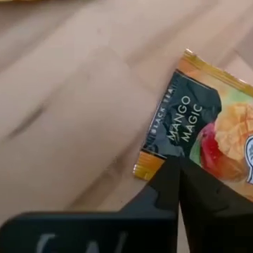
Distance from the fingertips to the dark label at column 187, row 117: 1.0 inches.
Viewed through the wrist-mounted camera, the orange-red tea sachet at column 233, row 133 is displaced vertically from the gripper's boresight by 0.7 inches up.
Measured left/right from the fingertips, the orange-red tea sachet at column 233, row 133 sits 1.0 inches to the right.
